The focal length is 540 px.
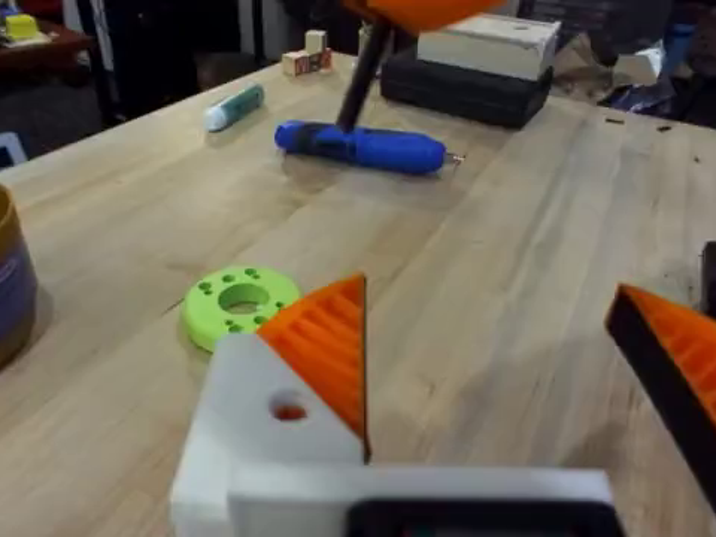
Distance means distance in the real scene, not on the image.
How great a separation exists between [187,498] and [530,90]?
751mm

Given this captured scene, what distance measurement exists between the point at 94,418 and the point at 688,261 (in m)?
0.529

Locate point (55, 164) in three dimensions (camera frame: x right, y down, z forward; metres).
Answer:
(-0.342, -0.117, 0.618)

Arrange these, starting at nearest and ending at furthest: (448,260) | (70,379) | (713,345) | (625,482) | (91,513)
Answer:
(713,345)
(91,513)
(625,482)
(70,379)
(448,260)

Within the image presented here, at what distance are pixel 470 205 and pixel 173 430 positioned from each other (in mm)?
388

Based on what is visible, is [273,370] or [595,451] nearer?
[273,370]

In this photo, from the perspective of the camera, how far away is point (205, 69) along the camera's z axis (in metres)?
2.014

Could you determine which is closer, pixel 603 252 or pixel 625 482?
pixel 625 482

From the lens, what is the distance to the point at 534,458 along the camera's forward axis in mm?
334

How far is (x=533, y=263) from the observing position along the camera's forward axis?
50.7cm

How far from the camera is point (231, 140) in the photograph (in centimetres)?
69.8

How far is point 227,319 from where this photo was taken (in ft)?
1.280

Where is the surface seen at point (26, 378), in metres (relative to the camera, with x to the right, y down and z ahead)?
(-0.223, 0.074, 0.364)

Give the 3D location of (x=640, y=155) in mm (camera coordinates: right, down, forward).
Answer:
(379, -151, 728)

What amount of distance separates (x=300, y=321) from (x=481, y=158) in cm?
57.4

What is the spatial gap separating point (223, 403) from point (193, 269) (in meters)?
0.359

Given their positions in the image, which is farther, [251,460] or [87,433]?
[87,433]

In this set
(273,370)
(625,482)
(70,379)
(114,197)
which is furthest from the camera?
(114,197)

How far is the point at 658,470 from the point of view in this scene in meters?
0.331

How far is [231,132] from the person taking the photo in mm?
721

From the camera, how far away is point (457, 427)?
349 millimetres

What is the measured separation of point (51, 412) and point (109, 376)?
4.0 centimetres

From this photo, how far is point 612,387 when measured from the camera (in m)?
0.386
